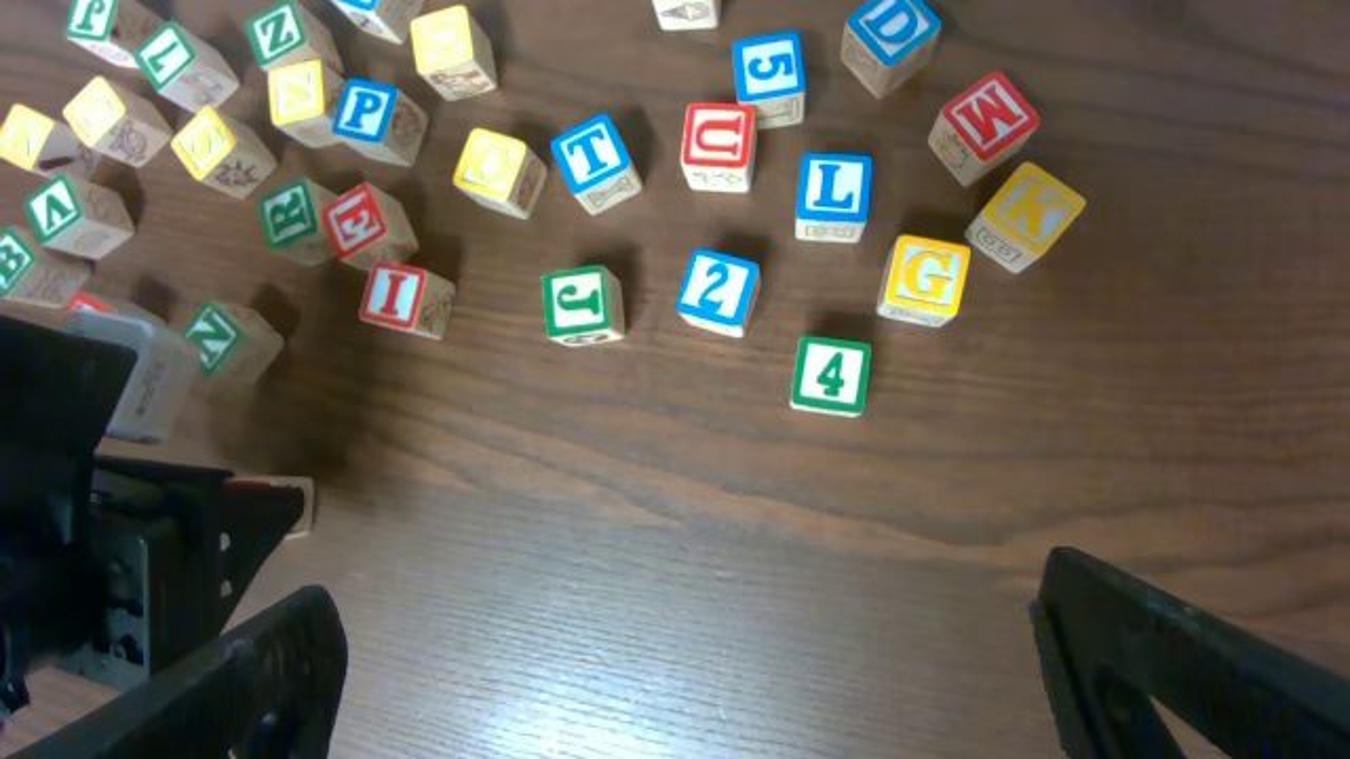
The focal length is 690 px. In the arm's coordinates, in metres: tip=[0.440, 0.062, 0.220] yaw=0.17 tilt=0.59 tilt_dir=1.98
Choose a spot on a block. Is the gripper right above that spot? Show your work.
Block: pixel (986, 125)
Spot straight below the gripper: (747, 523)
Error right in the image ≈ 0.103 m
Error up in the image ≈ 0.168 m
Image right, in the arm's axes = (cos(yaw), sin(yaw)) = (cos(0.17), sin(0.17)) = (0.986, 0.169)
Image up, in the arm's axes = (-sin(yaw), cos(yaw)) = (-0.169, 0.986)
Move = error right * image right + error up * image up = 0.103 * (0.986, 0.169) + 0.168 * (-0.169, 0.986) = (0.073, 0.183) m
Target = tip + move = (0.440, 0.062) + (0.073, 0.183) = (0.513, 0.245) m
Length of the move = sqrt(0.073^2 + 0.183^2) = 0.197 m
Lined up (within 0.02 m)? 0.197 >= 0.02, so no
